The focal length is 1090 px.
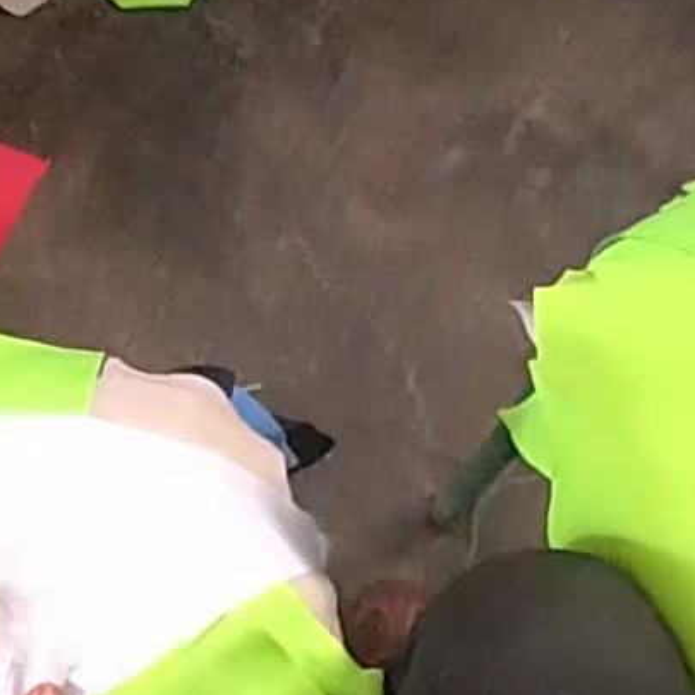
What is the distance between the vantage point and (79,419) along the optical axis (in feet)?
1.877

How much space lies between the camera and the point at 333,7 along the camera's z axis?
1.139m

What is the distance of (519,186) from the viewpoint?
41.41 inches

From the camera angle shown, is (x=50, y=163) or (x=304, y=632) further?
(x=50, y=163)

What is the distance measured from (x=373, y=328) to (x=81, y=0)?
1.555 feet

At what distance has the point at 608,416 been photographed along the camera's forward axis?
47.2 cm

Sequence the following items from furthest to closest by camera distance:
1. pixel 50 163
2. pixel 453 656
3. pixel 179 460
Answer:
pixel 50 163 → pixel 179 460 → pixel 453 656

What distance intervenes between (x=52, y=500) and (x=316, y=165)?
1.937ft

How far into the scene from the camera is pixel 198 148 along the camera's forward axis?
3.507 feet

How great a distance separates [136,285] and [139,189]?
10.1 cm

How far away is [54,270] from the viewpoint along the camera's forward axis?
99.8 centimetres

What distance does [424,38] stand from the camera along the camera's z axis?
3.674ft

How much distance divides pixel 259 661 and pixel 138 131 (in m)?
0.689

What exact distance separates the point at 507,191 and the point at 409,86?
150 mm

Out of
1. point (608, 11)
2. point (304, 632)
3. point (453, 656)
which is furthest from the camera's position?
point (608, 11)

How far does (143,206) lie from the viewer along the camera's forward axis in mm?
1038

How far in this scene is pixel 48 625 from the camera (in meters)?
0.517

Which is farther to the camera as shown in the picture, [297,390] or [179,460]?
[297,390]

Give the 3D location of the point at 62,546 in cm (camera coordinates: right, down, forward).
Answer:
(-14.3, 10.0, 53.7)

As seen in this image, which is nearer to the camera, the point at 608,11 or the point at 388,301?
the point at 388,301

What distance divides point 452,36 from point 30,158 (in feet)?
1.454

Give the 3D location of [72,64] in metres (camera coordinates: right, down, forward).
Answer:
(-0.280, -0.289, 1.090)

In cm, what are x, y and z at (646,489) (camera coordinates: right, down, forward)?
(12.2, 5.9, 46.2)
